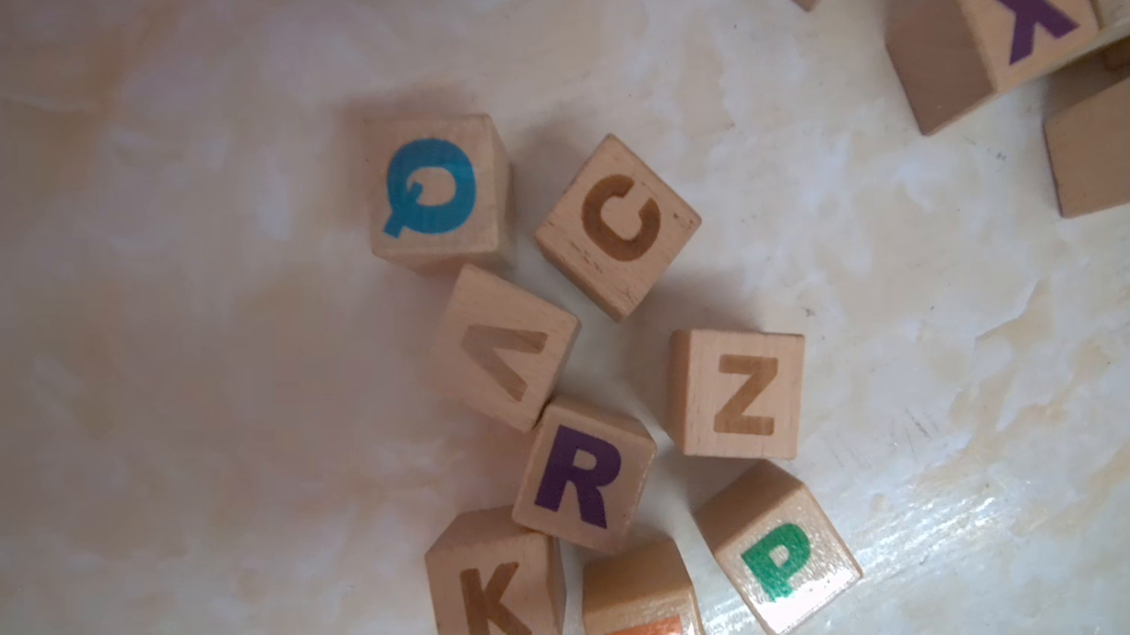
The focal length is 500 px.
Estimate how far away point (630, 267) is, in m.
0.121
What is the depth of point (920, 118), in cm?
14.8
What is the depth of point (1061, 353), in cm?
15.8
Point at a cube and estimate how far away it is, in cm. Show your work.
Position in the image: (776, 544)
Edges: (729, 578), (824, 513)
Span in pixels = sqrt((824 - 729)^2 + (578 - 513)^2) = 115 px
True span: about 2.9 cm
Distance = focal length * true span / span in pixels = 500 * 2.9 / 115 = 12.6 cm
